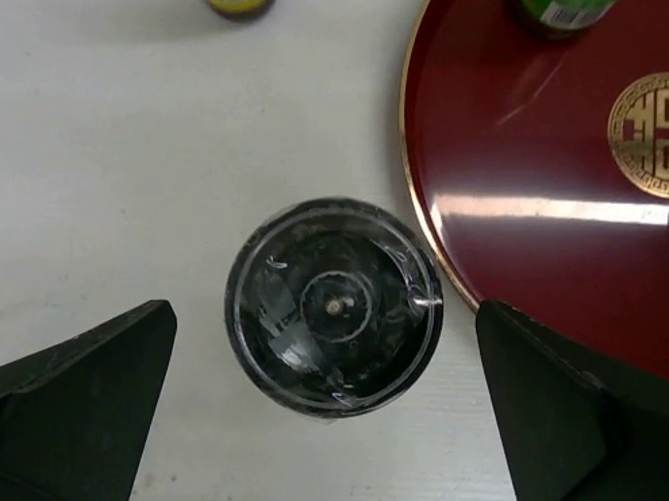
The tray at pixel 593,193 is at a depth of 0.279 meters.
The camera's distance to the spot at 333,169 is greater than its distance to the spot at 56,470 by 0.198 meters.
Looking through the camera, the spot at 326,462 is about 0.271 meters away.
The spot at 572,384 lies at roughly 0.088 meters from the camera.
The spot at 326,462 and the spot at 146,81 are 0.230 meters apart.
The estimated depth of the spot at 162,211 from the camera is 0.288 meters.
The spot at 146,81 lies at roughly 0.297 meters from the camera.
